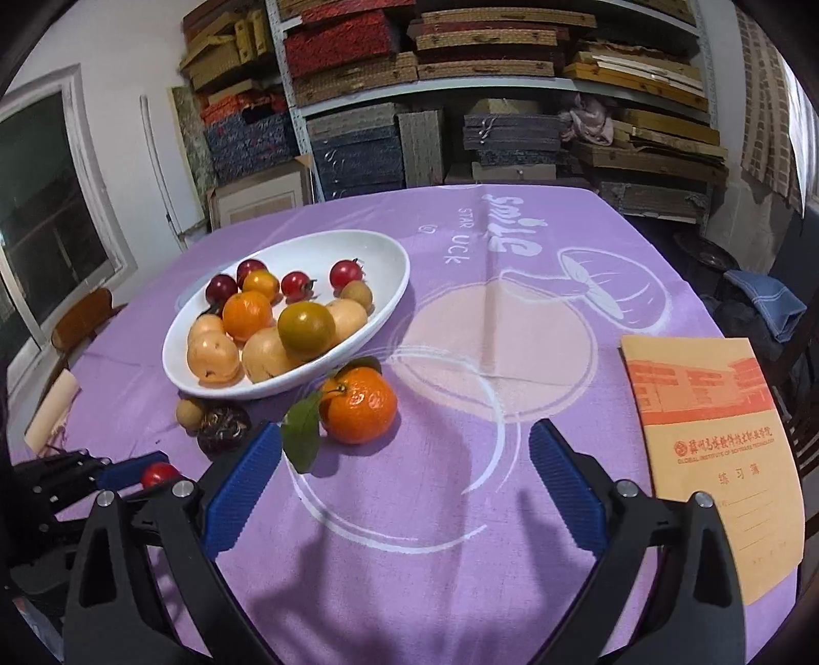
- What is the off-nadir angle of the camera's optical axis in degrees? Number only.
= 51
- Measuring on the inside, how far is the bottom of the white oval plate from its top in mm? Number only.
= 29
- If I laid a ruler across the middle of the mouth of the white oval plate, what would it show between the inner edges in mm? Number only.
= 243
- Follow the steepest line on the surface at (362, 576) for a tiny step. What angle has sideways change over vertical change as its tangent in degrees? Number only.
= 90
